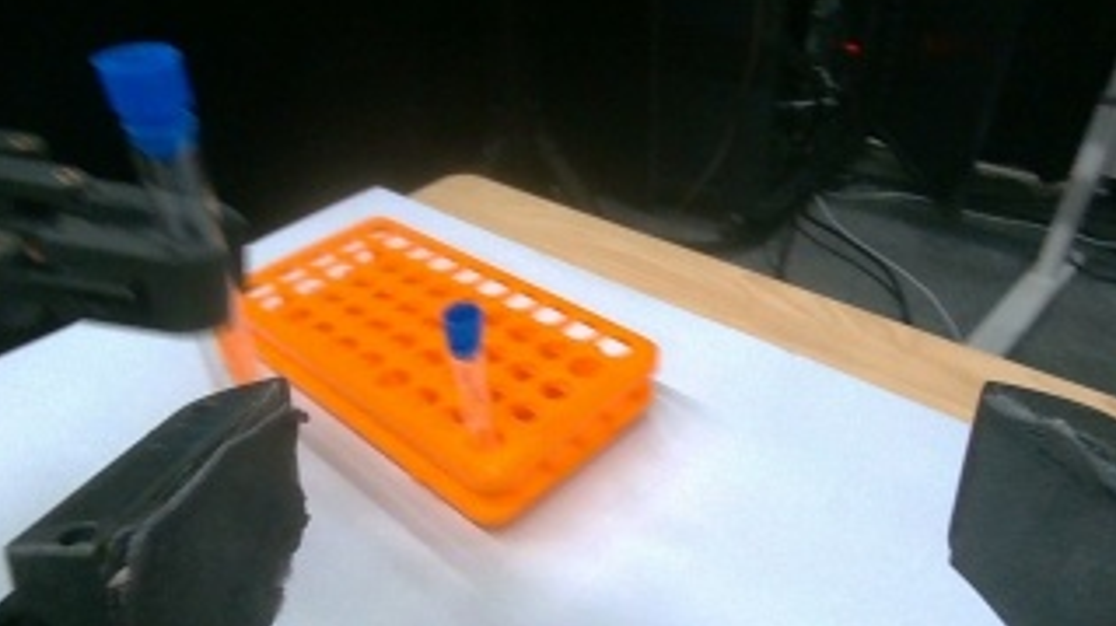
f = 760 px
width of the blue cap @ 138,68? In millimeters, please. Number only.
16
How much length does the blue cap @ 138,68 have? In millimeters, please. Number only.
25
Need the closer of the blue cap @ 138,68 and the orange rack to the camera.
blue cap
